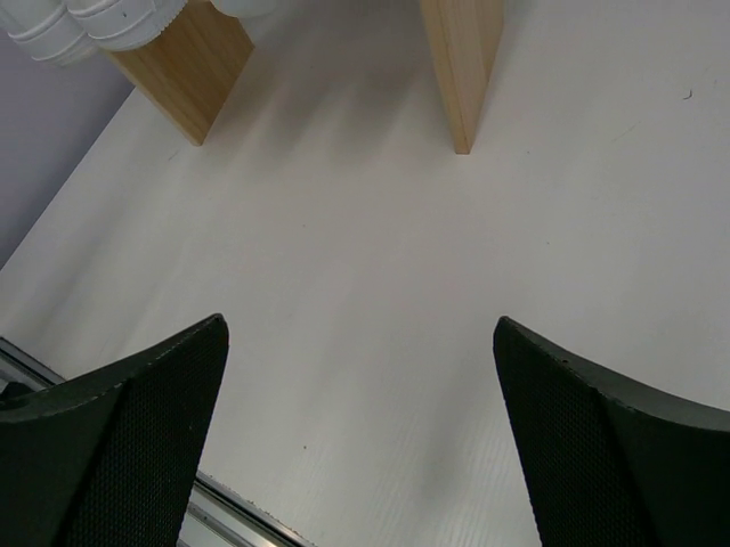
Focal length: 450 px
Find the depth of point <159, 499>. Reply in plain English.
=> I'd say 0.10 m.
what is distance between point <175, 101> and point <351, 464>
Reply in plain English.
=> It's about 0.50 m.
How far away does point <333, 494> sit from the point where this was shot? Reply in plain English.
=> Looks like 0.37 m.
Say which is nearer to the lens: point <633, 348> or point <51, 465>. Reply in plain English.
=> Pretty sure it's point <51, 465>.
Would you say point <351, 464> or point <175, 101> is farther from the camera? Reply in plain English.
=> Farther: point <175, 101>
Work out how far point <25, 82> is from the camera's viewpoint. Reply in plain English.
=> Estimated at 0.66 m.
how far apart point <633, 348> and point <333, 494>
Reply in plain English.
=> Just about 0.27 m.
